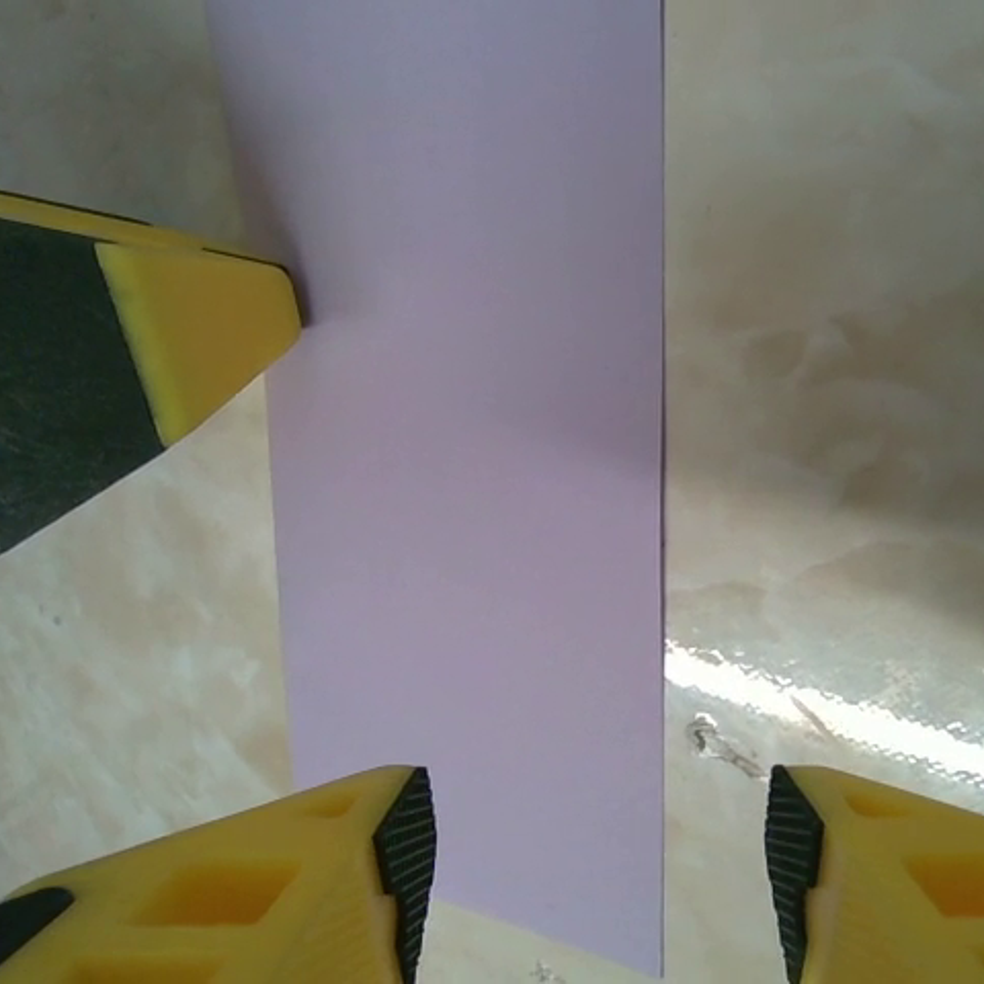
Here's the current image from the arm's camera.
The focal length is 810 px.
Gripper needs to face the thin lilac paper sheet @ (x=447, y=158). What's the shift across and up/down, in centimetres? 2.7 centimeters to the left and 6.5 centimeters up should do it.
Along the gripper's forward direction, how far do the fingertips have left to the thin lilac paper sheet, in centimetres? 8.5 centimeters forward.
